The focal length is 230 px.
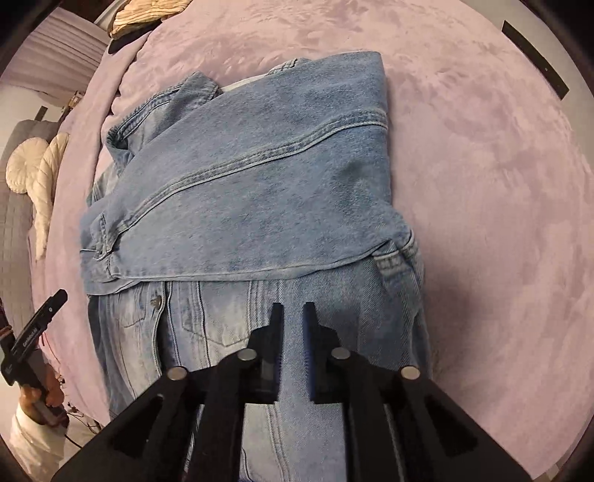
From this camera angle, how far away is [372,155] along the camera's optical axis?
13.8 cm

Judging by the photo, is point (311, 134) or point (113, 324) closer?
point (311, 134)

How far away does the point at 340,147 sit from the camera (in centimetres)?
14.2

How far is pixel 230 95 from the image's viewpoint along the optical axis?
160 mm

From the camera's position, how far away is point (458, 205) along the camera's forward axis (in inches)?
4.81

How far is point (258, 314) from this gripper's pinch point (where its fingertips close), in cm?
4.4

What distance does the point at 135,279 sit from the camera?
219 millimetres

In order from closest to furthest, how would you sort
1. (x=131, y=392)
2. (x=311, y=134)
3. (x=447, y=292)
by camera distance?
(x=447, y=292), (x=311, y=134), (x=131, y=392)

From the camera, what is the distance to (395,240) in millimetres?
123

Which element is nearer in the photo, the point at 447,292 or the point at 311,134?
the point at 447,292

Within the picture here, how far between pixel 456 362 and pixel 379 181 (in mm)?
133

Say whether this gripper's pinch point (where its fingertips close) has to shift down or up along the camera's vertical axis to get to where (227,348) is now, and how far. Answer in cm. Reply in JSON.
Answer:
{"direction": "down", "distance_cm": 4.3}

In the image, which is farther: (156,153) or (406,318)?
(156,153)

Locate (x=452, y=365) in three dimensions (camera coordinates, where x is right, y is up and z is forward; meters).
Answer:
(0.108, -0.075, 0.111)

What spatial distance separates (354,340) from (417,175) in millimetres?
119

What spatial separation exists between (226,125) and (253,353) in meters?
0.18

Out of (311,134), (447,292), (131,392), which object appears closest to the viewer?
(447,292)

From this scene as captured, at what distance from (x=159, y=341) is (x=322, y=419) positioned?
0.18 m

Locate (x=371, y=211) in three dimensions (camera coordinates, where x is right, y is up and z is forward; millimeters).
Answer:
(49, 26, 134)

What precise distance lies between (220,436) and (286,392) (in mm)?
122

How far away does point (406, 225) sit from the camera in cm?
12.1

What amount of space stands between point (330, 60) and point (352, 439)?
213mm

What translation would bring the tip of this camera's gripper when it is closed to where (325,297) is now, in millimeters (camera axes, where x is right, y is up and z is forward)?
(20, 8, 15)

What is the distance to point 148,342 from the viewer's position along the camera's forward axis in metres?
0.20

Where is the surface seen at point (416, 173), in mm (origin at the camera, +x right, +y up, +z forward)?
(86, 56, 135)

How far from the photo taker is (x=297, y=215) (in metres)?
0.16

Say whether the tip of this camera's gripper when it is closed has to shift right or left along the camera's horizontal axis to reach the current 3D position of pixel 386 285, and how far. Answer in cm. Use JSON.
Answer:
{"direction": "right", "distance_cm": 5.5}
